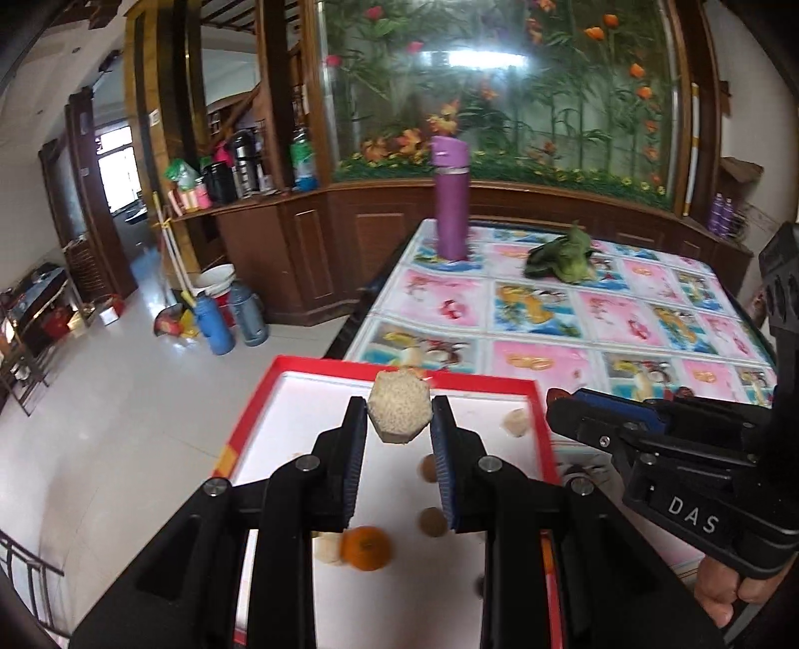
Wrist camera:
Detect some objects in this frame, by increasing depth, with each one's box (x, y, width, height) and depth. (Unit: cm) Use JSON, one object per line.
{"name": "orange fruit", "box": [341, 526, 52, 45], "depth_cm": 15.6}
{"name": "brown round disc", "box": [418, 507, 30, 31], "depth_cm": 18.6}
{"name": "brown round disc", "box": [419, 454, 18, 29], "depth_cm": 22.8}
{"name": "purple bottle", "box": [431, 136, 39, 125], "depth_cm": 43.3}
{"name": "green plastic bottle", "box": [291, 126, 27, 65], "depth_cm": 120.0}
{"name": "black thermos", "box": [230, 129, 30, 66], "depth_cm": 137.4}
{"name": "blue thermos", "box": [194, 292, 41, 63], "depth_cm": 138.9}
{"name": "blue thermos", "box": [228, 281, 41, 65], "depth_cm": 146.4}
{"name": "white bucket", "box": [193, 264, 43, 34], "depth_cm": 157.5}

